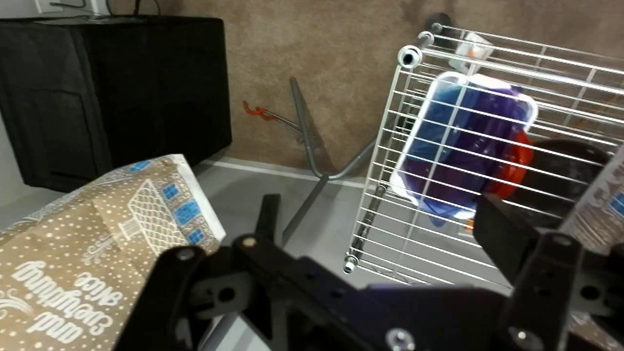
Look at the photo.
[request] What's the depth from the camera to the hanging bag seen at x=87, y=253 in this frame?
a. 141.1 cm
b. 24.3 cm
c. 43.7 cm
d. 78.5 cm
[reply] c. 43.7 cm
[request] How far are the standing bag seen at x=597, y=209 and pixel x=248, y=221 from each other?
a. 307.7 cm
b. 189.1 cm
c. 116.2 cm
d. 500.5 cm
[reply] c. 116.2 cm
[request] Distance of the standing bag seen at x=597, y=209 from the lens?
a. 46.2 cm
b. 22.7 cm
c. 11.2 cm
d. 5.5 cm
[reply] a. 46.2 cm
